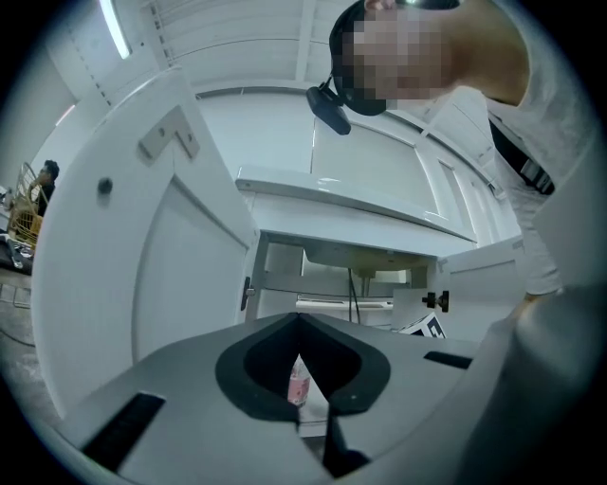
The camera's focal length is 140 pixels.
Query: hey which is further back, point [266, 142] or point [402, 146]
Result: Point [402, 146].
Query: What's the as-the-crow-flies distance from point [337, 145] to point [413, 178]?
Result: 0.944 metres.
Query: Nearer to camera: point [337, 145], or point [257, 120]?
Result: Point [257, 120].
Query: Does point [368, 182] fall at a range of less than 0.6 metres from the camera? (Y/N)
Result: N.
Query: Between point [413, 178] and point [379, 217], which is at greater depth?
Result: Point [413, 178].
